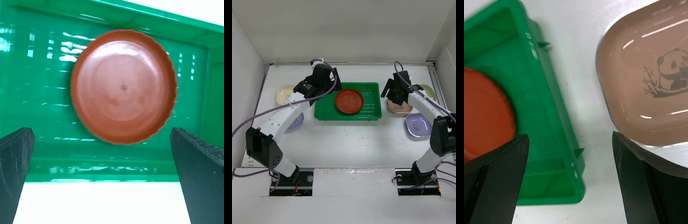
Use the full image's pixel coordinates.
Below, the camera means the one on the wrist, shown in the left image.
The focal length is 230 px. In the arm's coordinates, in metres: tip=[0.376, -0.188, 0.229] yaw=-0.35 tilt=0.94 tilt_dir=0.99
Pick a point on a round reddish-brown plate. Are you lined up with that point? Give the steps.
Round reddish-brown plate: pixel (123, 93)
Spot straight below the gripper: (64, 120)
Error right in the image ≈ 0.092 m
Error up in the image ≈ 0.042 m
Image right, in the arm's axes = (cos(yaw), sin(yaw)) = (cos(-0.35), sin(-0.35)) = (0.939, -0.343)
Image up, in the arm's axes = (-sin(yaw), cos(yaw)) = (0.343, 0.939)
Move = error right * image right + error up * image up = 0.092 * (0.939, -0.343) + 0.042 * (0.343, 0.939) = (0.101, 0.008) m
New position = tip + move = (0.376, -0.188) + (0.101, 0.008) = (0.477, -0.180) m
Length of the move = sqrt(0.101^2 + 0.008^2) = 0.101 m
Lined up (within 0.02 m)? 0.101 >= 0.02, so no
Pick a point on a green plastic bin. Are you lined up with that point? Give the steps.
Green plastic bin: pixel (96, 166)
Spot straight below the gripper: (64, 120)
Error right in the image ≈ 0.045 m
Error up in the image ≈ -0.069 m
Image right, in the arm's axes = (cos(yaw), sin(yaw)) = (cos(-0.35), sin(-0.35)) = (0.939, -0.343)
Image up, in the arm's axes = (-sin(yaw), cos(yaw)) = (0.343, 0.939)
Move = error right * image right + error up * image up = 0.045 * (0.939, -0.343) + (-0.069) * (0.343, 0.939) = (0.019, -0.080) m
New position = tip + move = (0.376, -0.188) + (0.019, -0.080) = (0.395, -0.268) m
Length of the move = sqrt(0.019^2 + (-0.080)^2) = 0.082 m
Lined up (within 0.02 m)? 0.082 >= 0.02, so no
